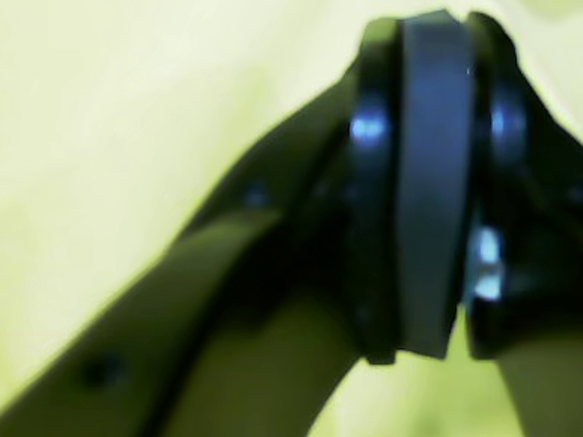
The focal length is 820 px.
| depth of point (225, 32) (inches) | 6.7 |
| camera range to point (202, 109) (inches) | 6.6 |
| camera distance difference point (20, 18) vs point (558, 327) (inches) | 3.0 |
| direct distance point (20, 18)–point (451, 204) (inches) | 4.0 |
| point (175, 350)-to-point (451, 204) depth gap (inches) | 1.0 |
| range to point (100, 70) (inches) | 6.4 |
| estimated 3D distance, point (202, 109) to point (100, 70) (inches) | 0.8 |
